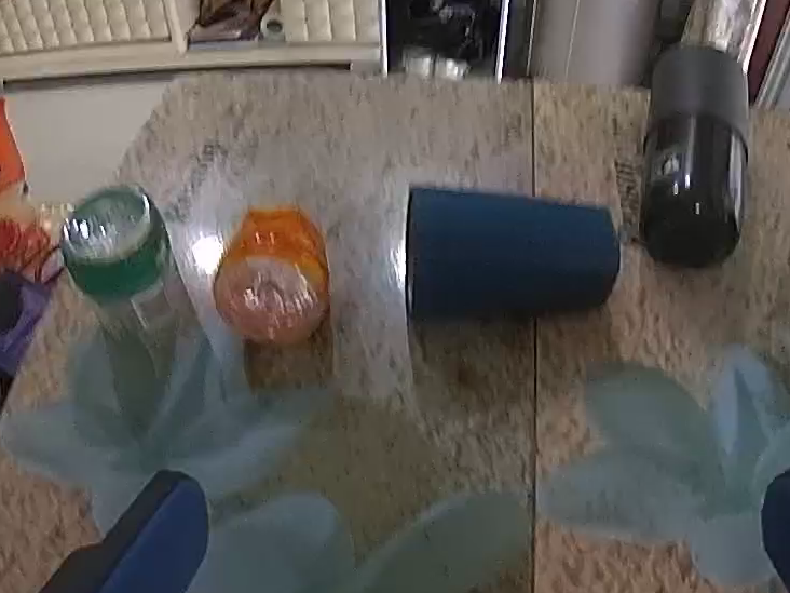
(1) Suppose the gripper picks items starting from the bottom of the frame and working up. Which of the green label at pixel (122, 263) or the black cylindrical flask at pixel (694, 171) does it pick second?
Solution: the black cylindrical flask
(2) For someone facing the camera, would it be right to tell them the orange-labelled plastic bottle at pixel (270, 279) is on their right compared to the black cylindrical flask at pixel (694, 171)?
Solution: yes
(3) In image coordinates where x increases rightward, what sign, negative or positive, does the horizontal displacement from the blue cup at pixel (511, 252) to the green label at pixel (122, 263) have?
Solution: negative
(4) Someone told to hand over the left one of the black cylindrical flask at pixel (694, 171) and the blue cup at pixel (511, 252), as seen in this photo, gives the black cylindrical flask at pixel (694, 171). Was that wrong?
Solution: yes
